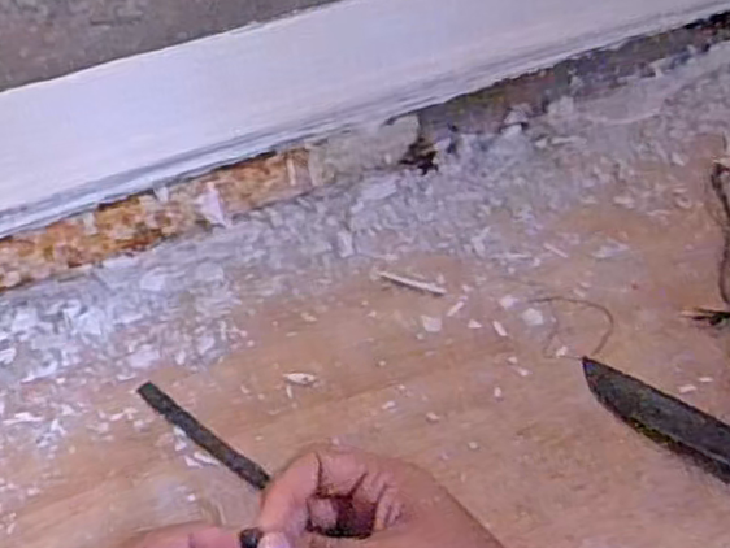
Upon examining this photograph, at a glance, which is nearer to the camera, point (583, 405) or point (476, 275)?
point (583, 405)

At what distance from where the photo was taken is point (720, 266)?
0.58m

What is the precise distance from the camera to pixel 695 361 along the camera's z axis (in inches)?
20.92

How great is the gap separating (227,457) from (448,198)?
0.25 m

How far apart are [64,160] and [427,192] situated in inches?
9.46

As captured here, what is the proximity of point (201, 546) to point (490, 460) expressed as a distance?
0.21 metres

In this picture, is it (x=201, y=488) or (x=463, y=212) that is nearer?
(x=201, y=488)

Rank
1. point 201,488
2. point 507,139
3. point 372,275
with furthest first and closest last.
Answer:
point 507,139
point 372,275
point 201,488

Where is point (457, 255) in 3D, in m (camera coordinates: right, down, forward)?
(0.062, -0.011, 0.588)

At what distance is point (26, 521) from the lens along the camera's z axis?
17.84 inches

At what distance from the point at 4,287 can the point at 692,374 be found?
0.42 metres

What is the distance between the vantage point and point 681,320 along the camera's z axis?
55.6 centimetres

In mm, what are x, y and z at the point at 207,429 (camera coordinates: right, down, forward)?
(-89, 88, 491)

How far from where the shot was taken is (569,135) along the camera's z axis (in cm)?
66.7

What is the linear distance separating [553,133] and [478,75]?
8.5 cm

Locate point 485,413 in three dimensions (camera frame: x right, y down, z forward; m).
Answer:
(0.070, 0.082, 0.503)

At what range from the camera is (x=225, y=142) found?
568mm

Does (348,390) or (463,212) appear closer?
(348,390)

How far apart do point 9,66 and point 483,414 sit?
1.91 metres

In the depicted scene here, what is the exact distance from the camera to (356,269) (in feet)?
1.89

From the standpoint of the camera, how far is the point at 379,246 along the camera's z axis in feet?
1.94

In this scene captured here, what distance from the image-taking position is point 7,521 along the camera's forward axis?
45.3cm

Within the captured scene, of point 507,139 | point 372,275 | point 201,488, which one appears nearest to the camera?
point 201,488
